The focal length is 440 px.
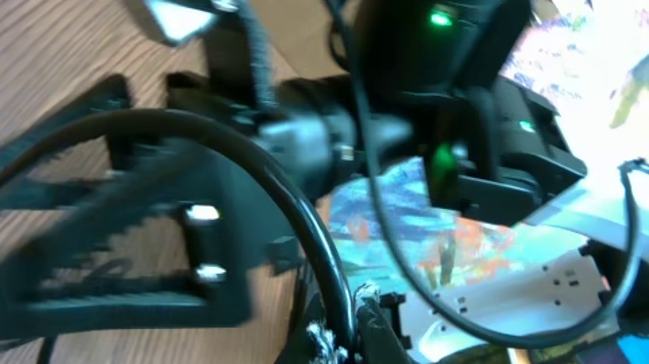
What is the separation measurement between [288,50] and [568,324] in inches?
26.65

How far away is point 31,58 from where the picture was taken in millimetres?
427

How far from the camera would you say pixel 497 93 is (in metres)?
0.23

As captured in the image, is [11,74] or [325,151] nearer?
[325,151]

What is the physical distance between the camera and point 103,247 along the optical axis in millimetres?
129

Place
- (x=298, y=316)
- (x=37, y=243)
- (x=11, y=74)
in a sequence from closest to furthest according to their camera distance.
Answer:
(x=37, y=243)
(x=11, y=74)
(x=298, y=316)

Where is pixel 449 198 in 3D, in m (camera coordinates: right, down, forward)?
(0.064, 0.009, 0.222)

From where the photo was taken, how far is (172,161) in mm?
126

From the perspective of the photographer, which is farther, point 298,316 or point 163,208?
point 298,316

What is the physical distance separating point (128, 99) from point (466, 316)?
355mm

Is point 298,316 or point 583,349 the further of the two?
point 583,349

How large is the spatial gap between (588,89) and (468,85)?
2.885 ft

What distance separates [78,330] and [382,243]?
1197mm

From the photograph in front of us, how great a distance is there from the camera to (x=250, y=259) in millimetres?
146

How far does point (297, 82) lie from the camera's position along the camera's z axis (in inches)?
8.00

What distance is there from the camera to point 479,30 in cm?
18.0

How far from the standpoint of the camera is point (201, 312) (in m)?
0.14

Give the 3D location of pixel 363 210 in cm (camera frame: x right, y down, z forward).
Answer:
(11.0, 7.9, 121.6)

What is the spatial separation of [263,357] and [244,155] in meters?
0.48

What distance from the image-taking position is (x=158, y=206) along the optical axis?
0.420 ft

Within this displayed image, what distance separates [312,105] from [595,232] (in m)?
0.22

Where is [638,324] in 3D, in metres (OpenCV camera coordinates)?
(0.265, 0.120, 0.356)

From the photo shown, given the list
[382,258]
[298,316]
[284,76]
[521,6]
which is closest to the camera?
[521,6]
